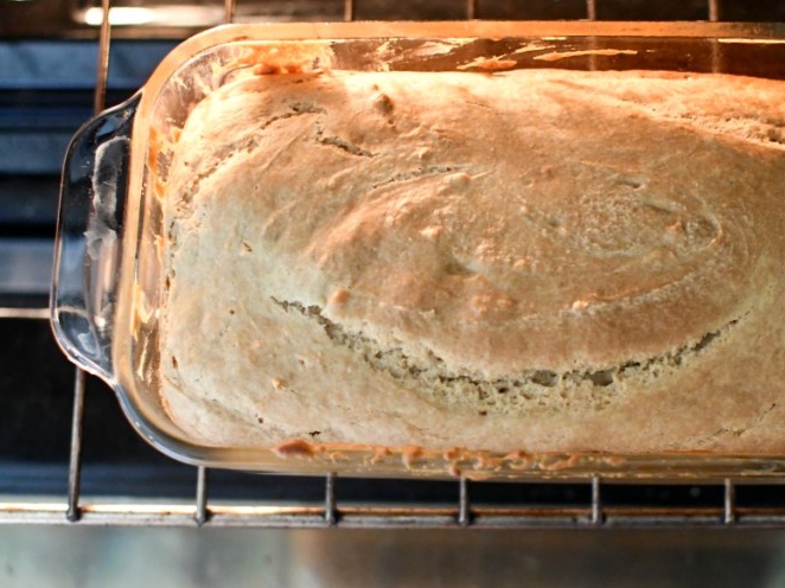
Operator: Length of the crack in bread crust at x=514, y=384 (longest side), in inches? Digits only.
Robot: 5.1
Operator: gripper aperture needed for the crack in bread crust at x=514, y=384, in inches? Digits only.
Robot: 0.4
Operator: I want to know how far the crack in bread crust at x=514, y=384 is from the camera. Use inches. Digits only.
Robot: 13.9
Operator: distance from camera to the golden brown crust at x=531, y=263, in inches? Digits only.
Robot: 13.6
